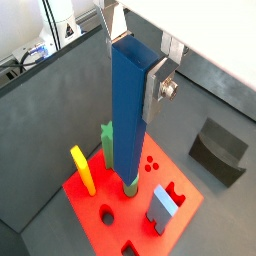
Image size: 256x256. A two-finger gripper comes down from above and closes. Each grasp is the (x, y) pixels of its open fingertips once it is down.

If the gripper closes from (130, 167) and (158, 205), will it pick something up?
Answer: No

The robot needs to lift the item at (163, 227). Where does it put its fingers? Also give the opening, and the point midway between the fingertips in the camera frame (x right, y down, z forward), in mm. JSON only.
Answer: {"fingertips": [[144, 218], [178, 197]], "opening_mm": 67, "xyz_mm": [64, 102, 270]}

